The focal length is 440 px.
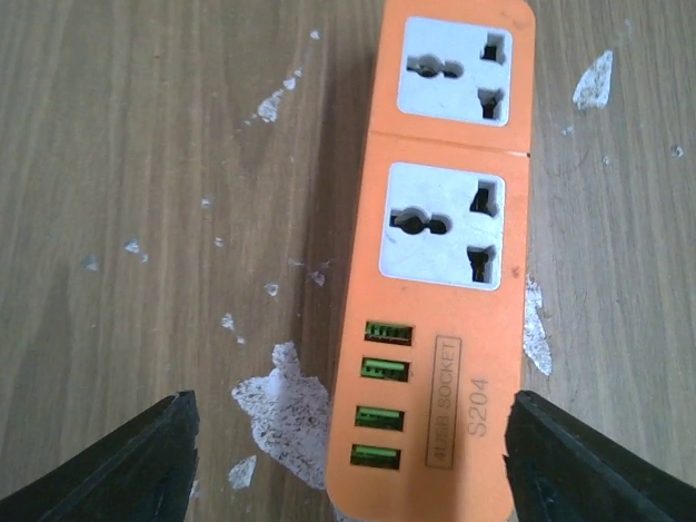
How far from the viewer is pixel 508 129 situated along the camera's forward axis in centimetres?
12.9

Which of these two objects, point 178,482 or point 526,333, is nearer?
point 178,482

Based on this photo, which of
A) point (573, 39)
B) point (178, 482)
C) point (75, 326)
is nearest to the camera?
point (178, 482)

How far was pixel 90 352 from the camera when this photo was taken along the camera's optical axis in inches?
5.56

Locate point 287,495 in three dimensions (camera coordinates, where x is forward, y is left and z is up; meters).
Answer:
(0.135, 0.019, -0.073)

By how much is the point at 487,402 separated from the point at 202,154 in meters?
0.124

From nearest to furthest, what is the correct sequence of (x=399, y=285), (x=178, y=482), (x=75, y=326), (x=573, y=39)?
(x=178, y=482)
(x=399, y=285)
(x=75, y=326)
(x=573, y=39)

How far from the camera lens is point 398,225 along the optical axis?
0.125 meters

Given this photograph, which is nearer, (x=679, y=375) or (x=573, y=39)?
(x=679, y=375)

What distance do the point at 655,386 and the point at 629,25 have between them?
0.461 feet

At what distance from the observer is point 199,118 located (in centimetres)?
16.0

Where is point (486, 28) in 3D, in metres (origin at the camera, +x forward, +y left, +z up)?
(0.136, -0.043, 0.072)

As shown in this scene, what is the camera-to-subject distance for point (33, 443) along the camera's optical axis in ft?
0.443

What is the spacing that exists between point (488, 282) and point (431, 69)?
0.069 metres

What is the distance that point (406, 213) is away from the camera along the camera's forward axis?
0.411 ft

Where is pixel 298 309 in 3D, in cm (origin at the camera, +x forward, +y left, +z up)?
(14.7, 1.7, -1.6)

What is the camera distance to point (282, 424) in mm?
139

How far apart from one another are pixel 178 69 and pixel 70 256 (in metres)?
0.079

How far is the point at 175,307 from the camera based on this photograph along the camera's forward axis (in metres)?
0.145

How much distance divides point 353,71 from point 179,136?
6.9 centimetres

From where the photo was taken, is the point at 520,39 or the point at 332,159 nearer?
the point at 520,39

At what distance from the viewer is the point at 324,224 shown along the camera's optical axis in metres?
0.153

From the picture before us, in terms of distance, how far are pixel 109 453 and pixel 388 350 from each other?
0.068 m
